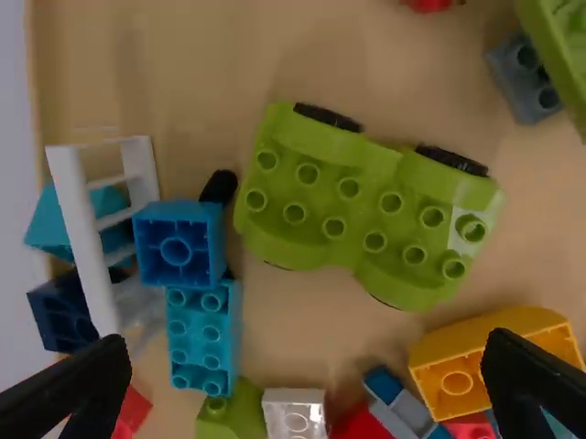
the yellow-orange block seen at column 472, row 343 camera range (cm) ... 15.4
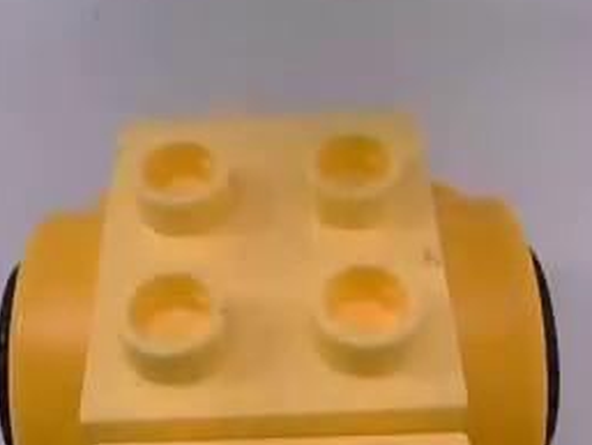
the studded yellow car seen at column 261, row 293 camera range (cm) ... 8.2
